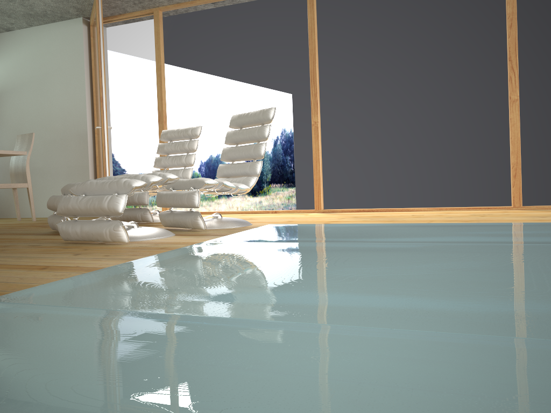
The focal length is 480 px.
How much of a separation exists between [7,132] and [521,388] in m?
6.91

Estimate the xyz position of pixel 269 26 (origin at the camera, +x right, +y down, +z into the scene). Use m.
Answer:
(-0.06, -1.80, 5.16)

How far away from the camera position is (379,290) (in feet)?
4.68

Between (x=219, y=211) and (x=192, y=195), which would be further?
(x=219, y=211)

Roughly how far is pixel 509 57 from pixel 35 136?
5552 mm

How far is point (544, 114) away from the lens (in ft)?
14.1

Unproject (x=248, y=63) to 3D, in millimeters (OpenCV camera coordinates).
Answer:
(-294, -1423, 5256)

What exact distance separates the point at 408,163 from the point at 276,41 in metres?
1.91

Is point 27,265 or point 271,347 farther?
point 27,265

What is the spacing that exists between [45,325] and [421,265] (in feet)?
4.20

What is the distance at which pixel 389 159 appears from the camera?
477 centimetres

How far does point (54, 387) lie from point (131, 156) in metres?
21.9

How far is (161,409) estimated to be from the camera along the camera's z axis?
72cm

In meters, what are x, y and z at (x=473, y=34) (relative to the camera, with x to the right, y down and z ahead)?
(1.85, -1.48, 4.47)

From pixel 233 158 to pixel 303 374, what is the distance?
11.2ft

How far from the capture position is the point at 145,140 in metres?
22.4

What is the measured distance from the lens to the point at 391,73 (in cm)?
473

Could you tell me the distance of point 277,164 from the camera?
17.0 ft

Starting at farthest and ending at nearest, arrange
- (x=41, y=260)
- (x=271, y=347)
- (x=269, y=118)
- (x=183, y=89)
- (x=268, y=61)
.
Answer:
(x=183, y=89) > (x=268, y=61) > (x=269, y=118) > (x=41, y=260) > (x=271, y=347)

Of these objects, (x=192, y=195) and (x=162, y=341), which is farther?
(x=192, y=195)

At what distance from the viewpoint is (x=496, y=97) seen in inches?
174

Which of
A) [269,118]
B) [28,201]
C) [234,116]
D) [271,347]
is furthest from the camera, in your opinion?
[28,201]

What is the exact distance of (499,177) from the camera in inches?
174
